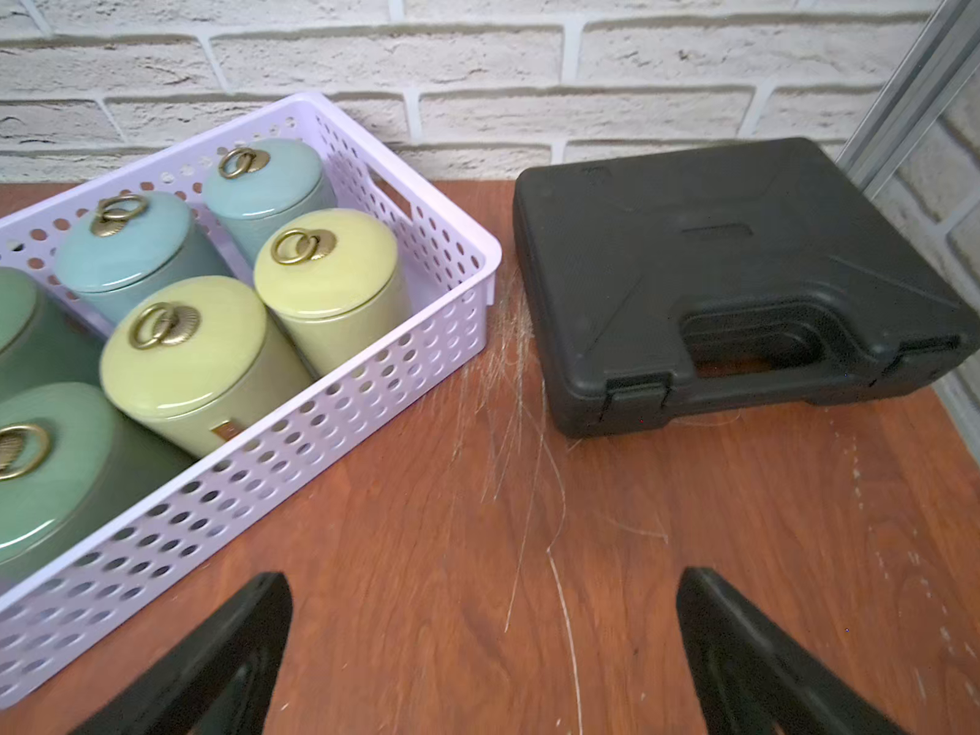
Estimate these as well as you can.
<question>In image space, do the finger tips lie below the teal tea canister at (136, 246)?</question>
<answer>yes</answer>
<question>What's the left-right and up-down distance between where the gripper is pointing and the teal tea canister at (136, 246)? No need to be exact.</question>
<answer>left 212 mm / up 35 mm</answer>
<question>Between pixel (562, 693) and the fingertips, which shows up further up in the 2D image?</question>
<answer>the fingertips</answer>
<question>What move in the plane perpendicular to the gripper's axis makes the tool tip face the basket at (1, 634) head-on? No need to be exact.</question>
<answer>left 202 mm / down 82 mm</answer>
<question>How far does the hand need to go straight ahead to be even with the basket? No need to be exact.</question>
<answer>41 mm</answer>
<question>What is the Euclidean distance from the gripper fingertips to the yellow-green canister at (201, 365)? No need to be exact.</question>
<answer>185 mm</answer>
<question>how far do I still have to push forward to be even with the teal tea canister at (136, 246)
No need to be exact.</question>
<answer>185 mm</answer>
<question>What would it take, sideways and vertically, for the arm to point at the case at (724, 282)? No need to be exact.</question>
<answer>right 136 mm / up 20 mm</answer>
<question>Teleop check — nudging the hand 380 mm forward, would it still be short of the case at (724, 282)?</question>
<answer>no</answer>
